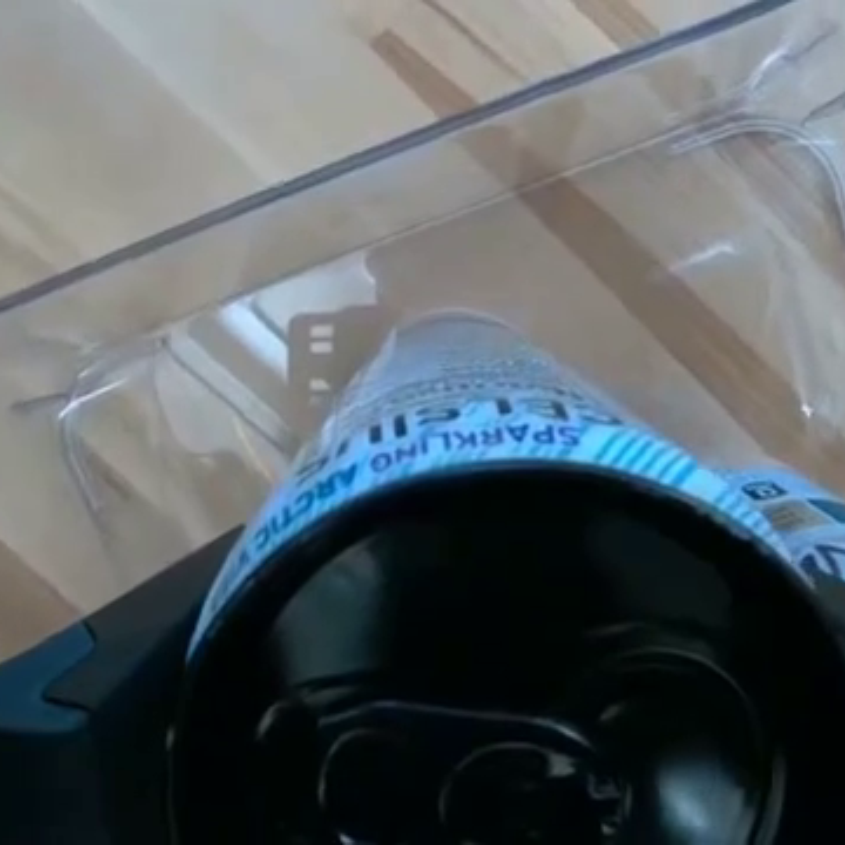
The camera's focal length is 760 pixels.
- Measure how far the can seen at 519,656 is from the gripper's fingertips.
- ~4.7 centimeters.
